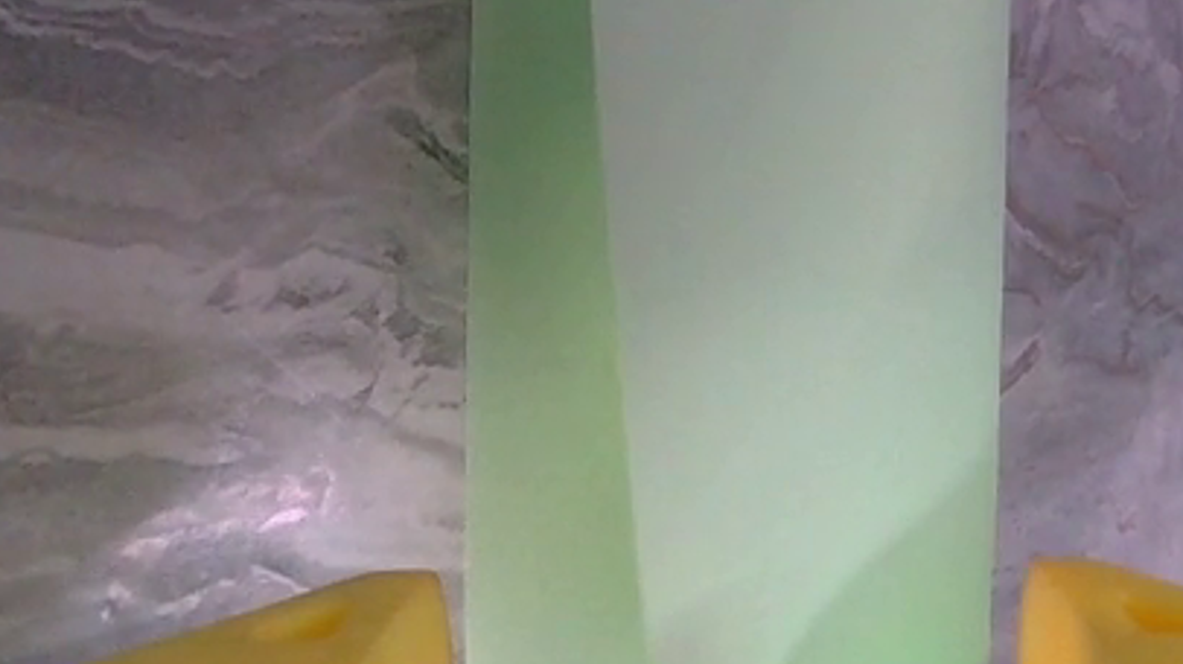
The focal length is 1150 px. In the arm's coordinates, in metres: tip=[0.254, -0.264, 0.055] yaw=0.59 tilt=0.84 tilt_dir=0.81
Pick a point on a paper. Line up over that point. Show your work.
Paper: at (738, 48)
Going straight down, the gripper lands at: (440, 459)
Offset right in the picture: about 0.029 m
Offset up in the picture: about 0.040 m
Picture right, in the arm's axes = (cos(yaw), sin(yaw)) = (cos(0.59), sin(0.59)) = (0.831, 0.556)
Picture up, in the arm's axes = (-sin(yaw), cos(yaw)) = (-0.556, 0.831)
Move = offset right * picture right + offset up * picture up = 0.029 * (0.831, 0.556) + 0.040 * (-0.556, 0.831) = (0.002, 0.049) m
Target = tip + move = (0.254, -0.264) + (0.002, 0.049) = (0.256, -0.215) m
Distance to move = sqrt(0.002^2 + 0.049^2) = 0.049 m
Already lined up (within 0.02 m)? 0.049 >= 0.02, so no
